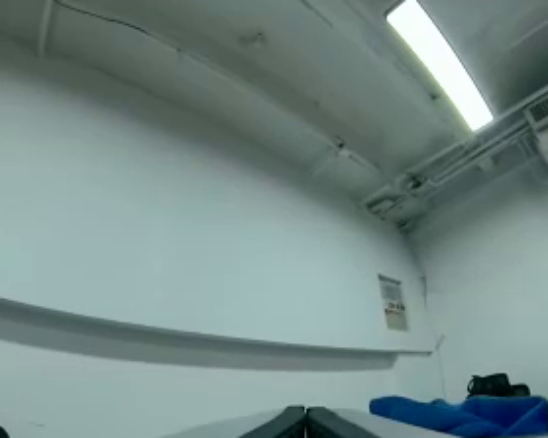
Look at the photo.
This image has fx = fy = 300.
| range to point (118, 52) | 1.7 metres |
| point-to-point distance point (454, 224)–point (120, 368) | 3.0 metres |
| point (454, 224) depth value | 2.7 metres |
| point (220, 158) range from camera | 2.0 metres |
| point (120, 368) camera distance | 1.2 metres |
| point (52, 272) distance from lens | 1.1 metres |
